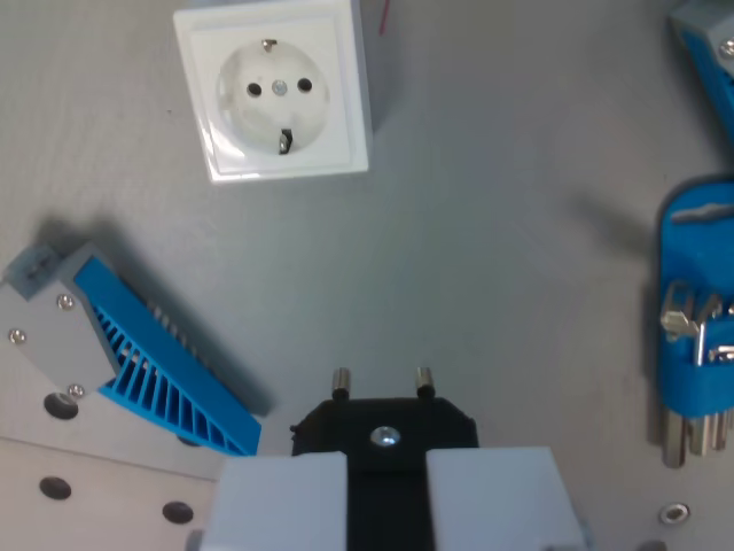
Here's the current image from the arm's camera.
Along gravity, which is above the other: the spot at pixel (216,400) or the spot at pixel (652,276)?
spot at pixel (216,400)
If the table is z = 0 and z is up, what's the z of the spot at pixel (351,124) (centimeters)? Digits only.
4.9
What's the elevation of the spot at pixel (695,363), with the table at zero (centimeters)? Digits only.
2.3
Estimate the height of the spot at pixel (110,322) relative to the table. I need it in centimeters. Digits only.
2.9
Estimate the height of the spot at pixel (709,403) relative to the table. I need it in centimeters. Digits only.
2.5
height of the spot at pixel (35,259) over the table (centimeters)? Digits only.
1.8
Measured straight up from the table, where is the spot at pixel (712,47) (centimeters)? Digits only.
3.6
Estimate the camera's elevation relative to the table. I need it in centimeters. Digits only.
29.6
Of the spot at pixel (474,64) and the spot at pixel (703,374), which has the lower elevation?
spot at pixel (474,64)
